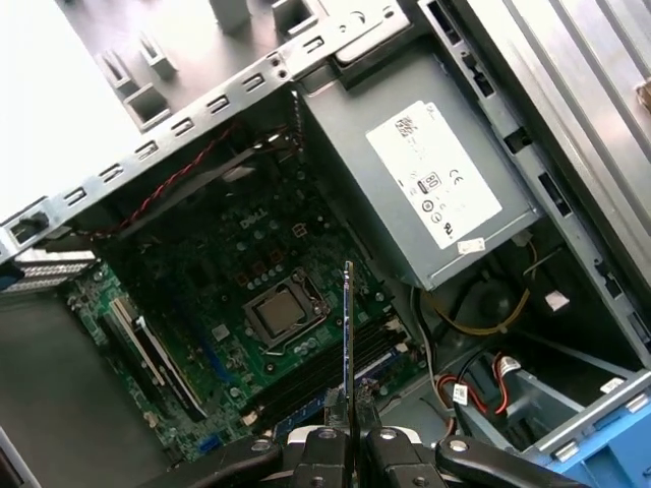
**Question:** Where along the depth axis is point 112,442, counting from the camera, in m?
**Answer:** The z-distance from the camera to point 112,442 is 0.314 metres.

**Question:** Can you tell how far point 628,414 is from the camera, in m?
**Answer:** In this image, the depth of point 628,414 is roughly 0.223 metres.

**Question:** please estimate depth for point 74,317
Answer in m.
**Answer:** The depth of point 74,317 is 0.361 metres.

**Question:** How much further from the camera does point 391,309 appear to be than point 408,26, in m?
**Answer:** Point 391,309 is farther from the camera than point 408,26 by 0.149 metres.

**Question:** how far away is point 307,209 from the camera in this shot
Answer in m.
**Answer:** Seen from the camera, point 307,209 lies at a depth of 0.368 metres.

